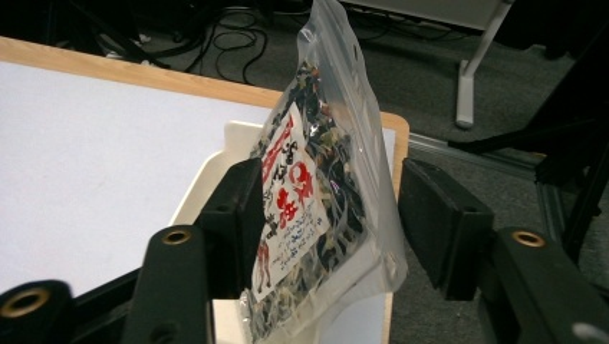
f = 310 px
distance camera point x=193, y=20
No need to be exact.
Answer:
The camera's distance to point x=193, y=20 comes out to 158 centimeters.
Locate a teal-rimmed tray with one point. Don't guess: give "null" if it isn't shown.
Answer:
null
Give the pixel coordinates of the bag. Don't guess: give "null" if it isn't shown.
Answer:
x=316, y=178
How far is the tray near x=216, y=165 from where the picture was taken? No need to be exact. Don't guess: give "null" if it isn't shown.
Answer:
In this image, the depth of the tray near x=216, y=165 is roughly 32 centimeters.
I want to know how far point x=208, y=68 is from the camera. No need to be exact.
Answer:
Along the camera's viewing axis, point x=208, y=68 is 150 centimeters out.
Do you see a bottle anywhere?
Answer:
no
